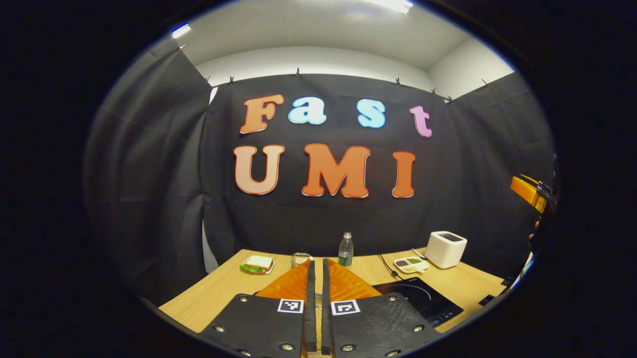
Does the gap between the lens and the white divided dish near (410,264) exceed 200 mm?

yep

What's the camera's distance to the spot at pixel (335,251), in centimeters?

Maybe 76 cm.

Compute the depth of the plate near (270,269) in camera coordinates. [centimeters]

I'd say 54 cm.

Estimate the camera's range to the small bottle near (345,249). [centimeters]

I'd estimate 59 cm.

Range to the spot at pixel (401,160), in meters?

0.73 m, roughly.

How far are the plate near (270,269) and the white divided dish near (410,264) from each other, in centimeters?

Just about 61 cm.

